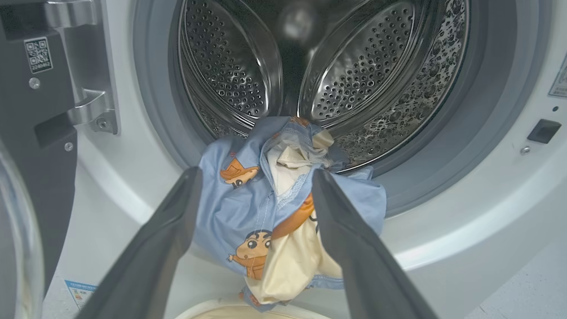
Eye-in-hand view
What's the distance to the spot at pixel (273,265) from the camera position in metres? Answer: About 0.290 m
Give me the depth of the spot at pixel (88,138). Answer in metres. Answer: About 0.265 m
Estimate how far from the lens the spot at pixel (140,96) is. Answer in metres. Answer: About 0.242 m
